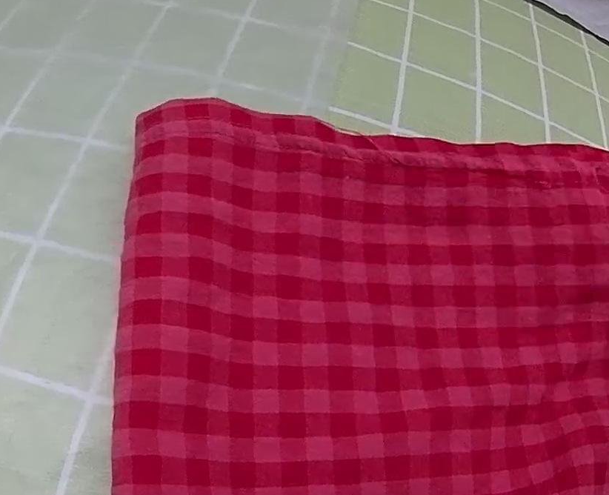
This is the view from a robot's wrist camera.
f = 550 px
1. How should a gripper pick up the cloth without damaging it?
Pinch it gently along its hemmed edge and lift it slowly so it doesn't snag or tear.
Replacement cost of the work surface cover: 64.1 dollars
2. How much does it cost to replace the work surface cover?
Replacing the work surface cover costs 64.1 dollars.
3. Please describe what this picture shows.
A piece of checked cloth in red and pink lies on a pale green surface marked with a grid of white lines.
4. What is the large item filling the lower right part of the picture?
A piece of checked fabric
5. the depth at the surface at 366,321 in cm?
The z-distance from the camera to the surface at 366,321 is 18.2 cm.
6. Depth to the surface at 569,281, please. In cm, please.
The surface at 569,281 appears at a camera distance of 19.1 cm.
